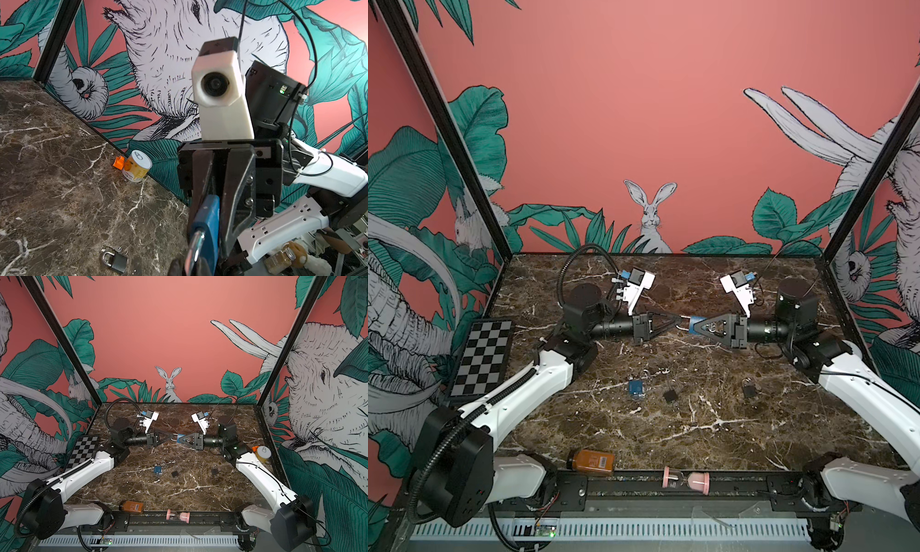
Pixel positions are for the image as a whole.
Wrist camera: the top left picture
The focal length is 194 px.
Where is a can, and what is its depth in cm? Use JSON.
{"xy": [136, 166], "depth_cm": 58.5}
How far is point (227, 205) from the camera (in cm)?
13.4
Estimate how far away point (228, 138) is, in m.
0.186
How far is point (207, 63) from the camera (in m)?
0.144
